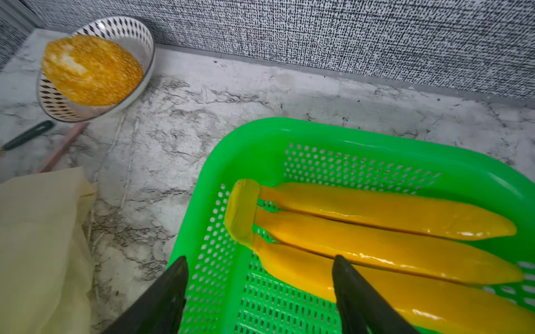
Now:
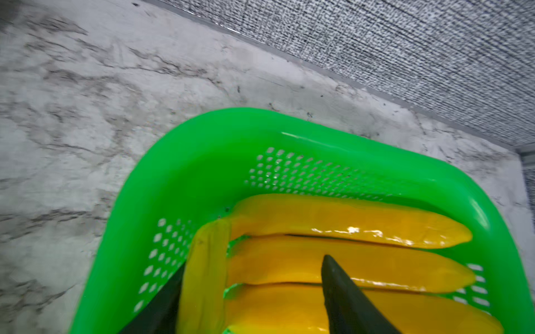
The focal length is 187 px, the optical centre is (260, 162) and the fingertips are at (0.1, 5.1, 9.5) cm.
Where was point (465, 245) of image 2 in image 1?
[517, 242]
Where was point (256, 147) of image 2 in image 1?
[281, 143]
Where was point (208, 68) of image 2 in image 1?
[259, 93]
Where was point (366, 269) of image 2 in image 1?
[383, 251]
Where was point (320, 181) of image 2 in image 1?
[343, 172]
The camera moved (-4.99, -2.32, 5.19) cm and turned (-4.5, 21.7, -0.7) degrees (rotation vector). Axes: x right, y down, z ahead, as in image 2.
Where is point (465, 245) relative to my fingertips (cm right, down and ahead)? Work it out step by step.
Match in image 1: (517, 242)
Lens distortion: small
Corrected for the turn = (517, 242) rotated by (4.5, -21.7, 0.7) degrees = (374, 206)
Disparity in x = 374 - 465 = -91 px
Pixels from centre = 374 - 260 = 114 px
Depth = (focal length * move right - pixels from centre * move ahead) / disparity = (187 * (-4.99) - 114 * 5.19) / (-91) = (-933.13 - 591.66) / (-91) = -1524.79 / (-91) = 16.8 cm
Right of the camera ~ 18.5 cm
Down from the camera ~ 6.9 cm
Offset = (right, down, depth) - fingertips = (18.5, 6.9, 16.8) - (0.1, 5.1, 9.5) = (18.4, 1.8, 7.3) cm
Is that point where the fingertips would close? no
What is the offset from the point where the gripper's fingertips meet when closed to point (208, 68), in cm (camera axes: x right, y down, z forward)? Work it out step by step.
Match in image 1: (259, 93)
Lens distortion: small
Corrected for the turn = (259, 93) rotated by (4.5, -21.7, 0.7) degrees = (184, 69)
Disparity in x = 184 - 208 = -24 px
Pixels from centre = 184 - 260 = -76 px
Depth = (focal length * move right - pixels from centre * move ahead) / disparity = (187 * (-4.99) - (-76) * 5.19) / (-24) = (-933.13 - (-394.44)) / (-24) = -538.69 / (-24) = 22.4 cm
Right of the camera ~ -6.3 cm
Down from the camera ~ -10.6 cm
Offset = (right, down, depth) - fingertips = (-6.3, -10.6, 22.4) - (0.1, 5.1, 9.5) = (-6.4, -15.7, 12.9) cm
Is that point where the fingertips would close? no
